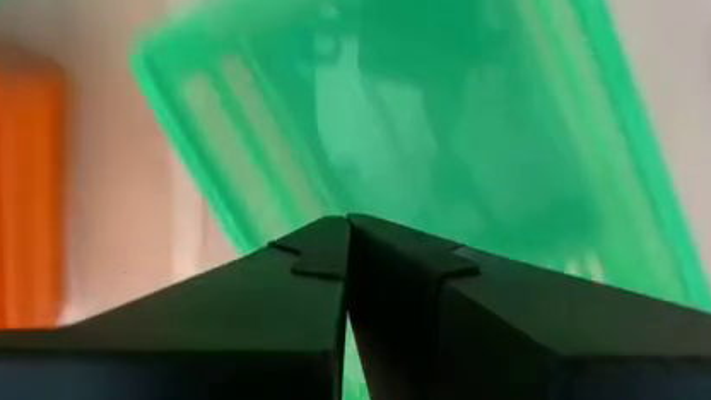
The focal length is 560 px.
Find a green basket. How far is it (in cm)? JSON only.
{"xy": [395, 84], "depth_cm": 21.1}
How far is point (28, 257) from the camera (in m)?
0.21
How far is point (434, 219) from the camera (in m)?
0.22
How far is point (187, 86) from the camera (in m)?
0.23
